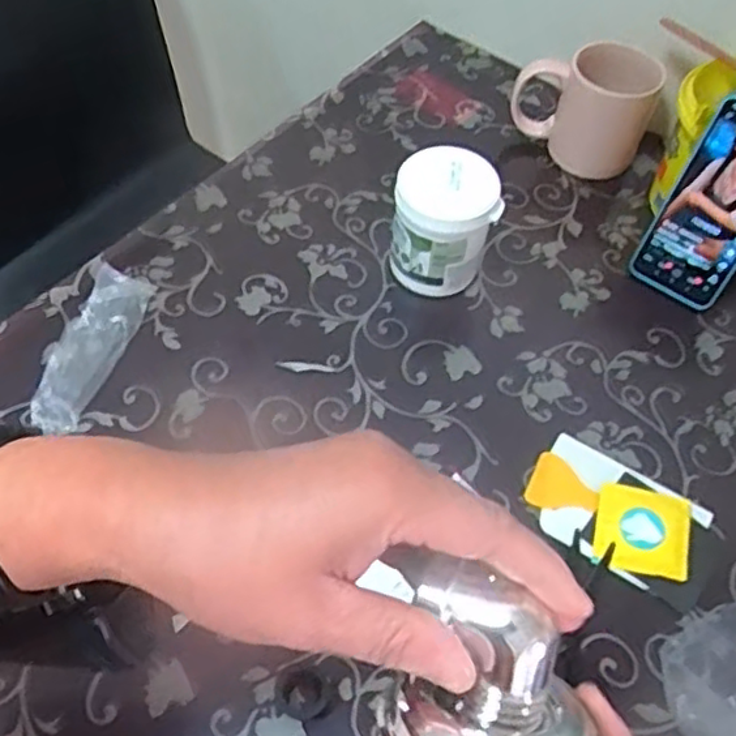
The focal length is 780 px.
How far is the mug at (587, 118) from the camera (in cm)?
77.3
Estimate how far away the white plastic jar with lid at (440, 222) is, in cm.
66.9
